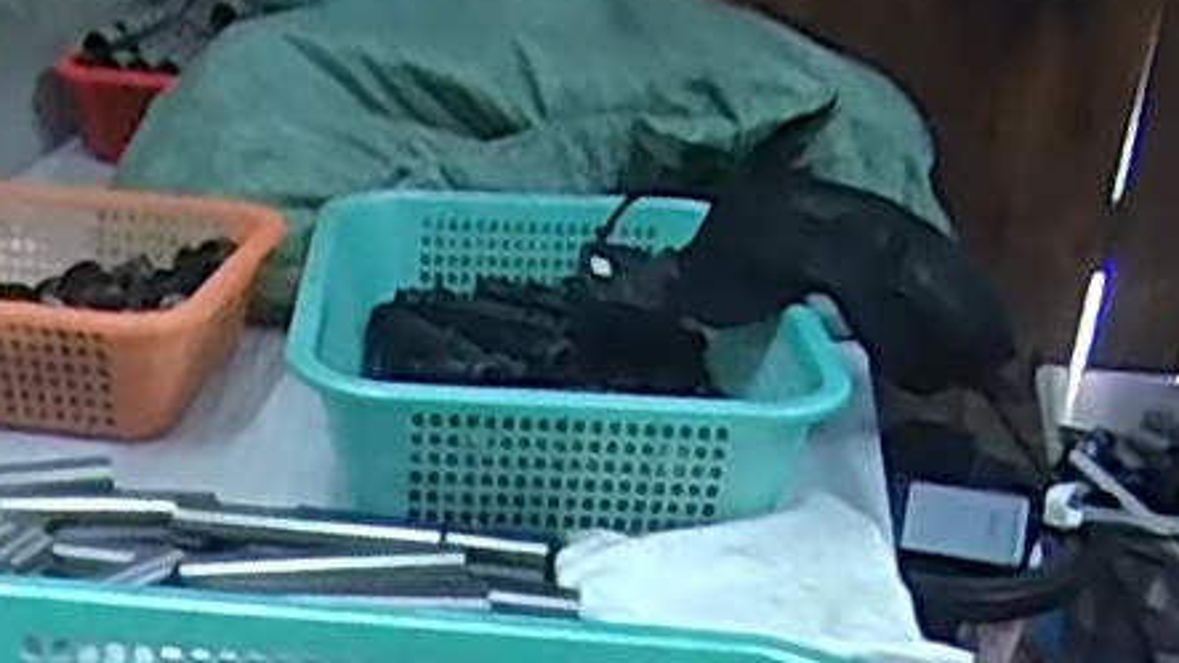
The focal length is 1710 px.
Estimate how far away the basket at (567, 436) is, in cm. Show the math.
Edge pixels: (283, 351), (853, 379)
Physical size ~ 35.5 cm
Size in the image = sqrt((853 - 283)**2 + (379 - 351)**2) = 571 px
Distance = focal length * physical size / size in the image = 1710 * 35.5 / 571 = 106.3 cm
